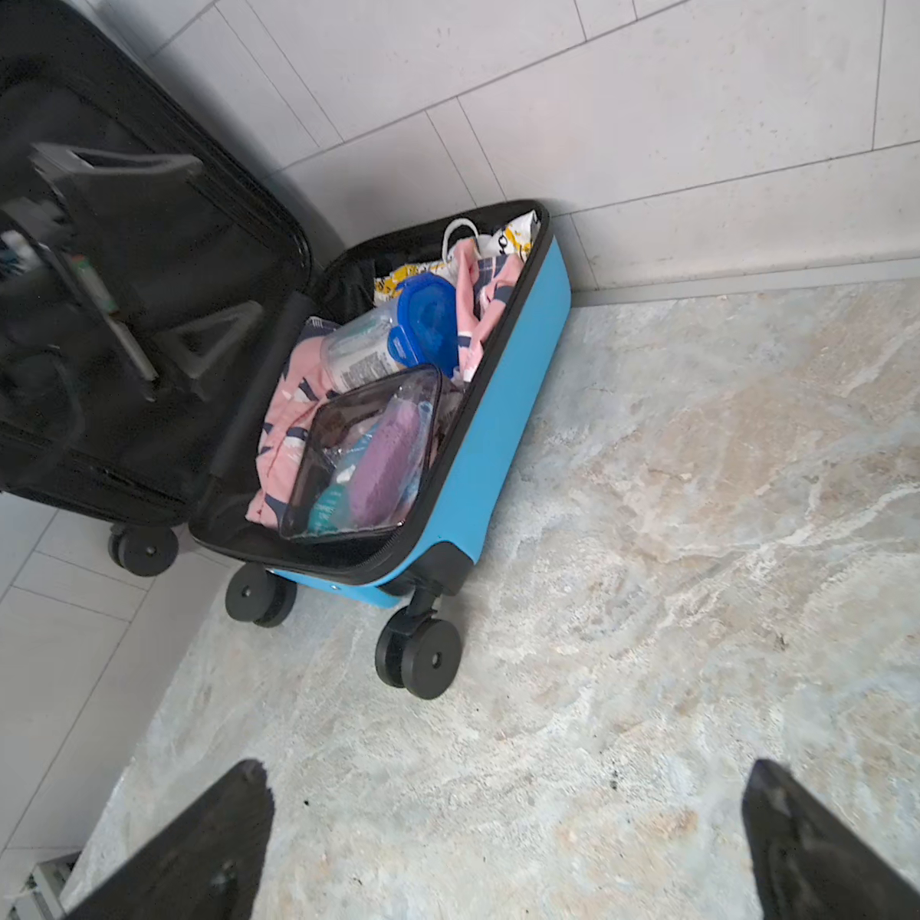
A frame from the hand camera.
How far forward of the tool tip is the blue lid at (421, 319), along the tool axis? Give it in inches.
approx. 16 inches
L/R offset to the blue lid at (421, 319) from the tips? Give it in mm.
59 millimetres left
